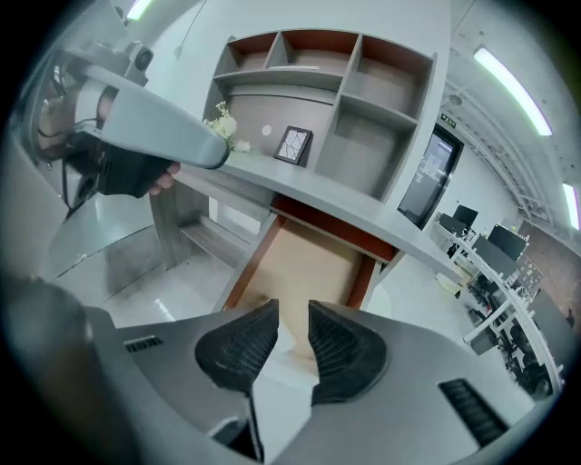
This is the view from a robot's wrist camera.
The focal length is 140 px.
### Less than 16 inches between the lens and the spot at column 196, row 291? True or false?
false

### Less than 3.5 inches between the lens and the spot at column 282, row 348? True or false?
false

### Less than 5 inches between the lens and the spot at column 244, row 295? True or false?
false

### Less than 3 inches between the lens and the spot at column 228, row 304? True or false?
false

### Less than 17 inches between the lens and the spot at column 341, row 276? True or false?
true

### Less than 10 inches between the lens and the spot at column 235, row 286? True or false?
true

